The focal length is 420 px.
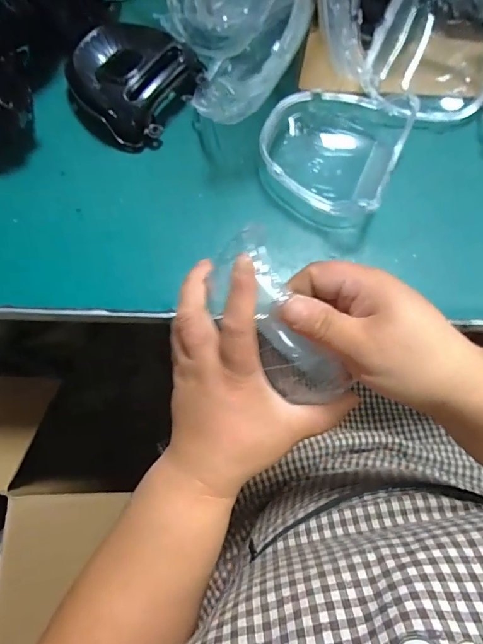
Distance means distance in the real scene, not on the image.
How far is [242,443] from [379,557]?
0.102 meters

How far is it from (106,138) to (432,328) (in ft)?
1.262

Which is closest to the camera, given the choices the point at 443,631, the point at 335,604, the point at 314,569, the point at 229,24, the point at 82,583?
the point at 443,631

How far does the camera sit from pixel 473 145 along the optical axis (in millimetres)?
448

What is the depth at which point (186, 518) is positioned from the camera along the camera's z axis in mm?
277

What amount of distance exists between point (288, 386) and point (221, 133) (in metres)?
0.302

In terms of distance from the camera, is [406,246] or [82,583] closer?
[82,583]

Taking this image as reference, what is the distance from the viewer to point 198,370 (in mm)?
295

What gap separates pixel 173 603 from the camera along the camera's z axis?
27.5cm

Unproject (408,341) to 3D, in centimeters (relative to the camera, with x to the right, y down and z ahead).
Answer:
(9.4, 1.1, 23.6)

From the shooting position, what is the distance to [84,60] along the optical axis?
44.9cm

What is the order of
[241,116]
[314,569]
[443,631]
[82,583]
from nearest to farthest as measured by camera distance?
1. [443,631]
2. [314,569]
3. [82,583]
4. [241,116]

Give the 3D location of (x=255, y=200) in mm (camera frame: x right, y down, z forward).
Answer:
(15, -126, 437)

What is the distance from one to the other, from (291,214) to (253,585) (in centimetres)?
31.9

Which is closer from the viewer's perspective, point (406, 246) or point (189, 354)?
point (189, 354)

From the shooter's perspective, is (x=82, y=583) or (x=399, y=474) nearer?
(x=82, y=583)

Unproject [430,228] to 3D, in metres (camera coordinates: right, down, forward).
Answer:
(0.188, -0.093, 0.420)

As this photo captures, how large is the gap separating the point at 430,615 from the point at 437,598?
0.012 metres

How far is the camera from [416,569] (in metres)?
0.227

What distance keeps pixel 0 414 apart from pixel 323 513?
77.1 cm

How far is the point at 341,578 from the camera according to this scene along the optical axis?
0.775ft

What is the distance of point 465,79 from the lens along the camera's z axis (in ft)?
1.490

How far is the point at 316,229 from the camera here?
1.369 ft
